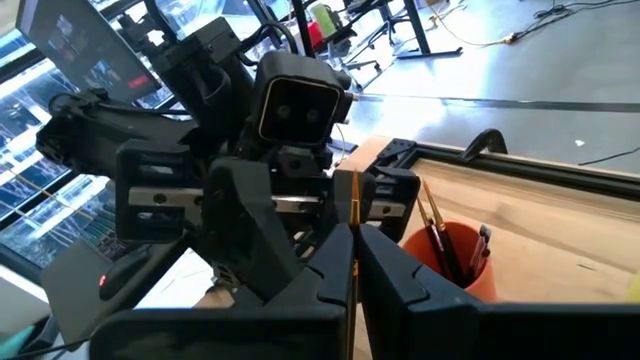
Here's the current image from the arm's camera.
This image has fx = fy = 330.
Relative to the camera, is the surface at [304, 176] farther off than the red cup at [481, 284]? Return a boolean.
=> false
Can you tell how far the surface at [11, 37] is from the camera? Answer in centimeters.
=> The surface at [11, 37] sits about 249.1 cm away.
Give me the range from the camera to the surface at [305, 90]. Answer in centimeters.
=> Roughly 19.0 cm from the viewpoint.
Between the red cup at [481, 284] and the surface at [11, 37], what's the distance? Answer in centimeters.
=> Looks like 360.0 cm.
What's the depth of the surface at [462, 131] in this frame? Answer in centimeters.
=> Estimated at 203.5 cm.
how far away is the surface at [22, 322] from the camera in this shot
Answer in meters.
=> Depth: 2.627 m.
